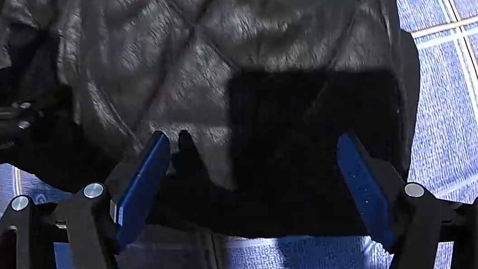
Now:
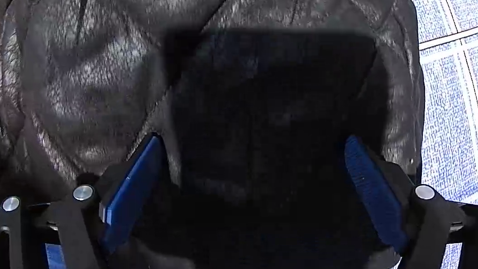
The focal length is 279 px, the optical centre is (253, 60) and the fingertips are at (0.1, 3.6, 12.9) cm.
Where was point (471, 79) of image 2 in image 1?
[473, 63]
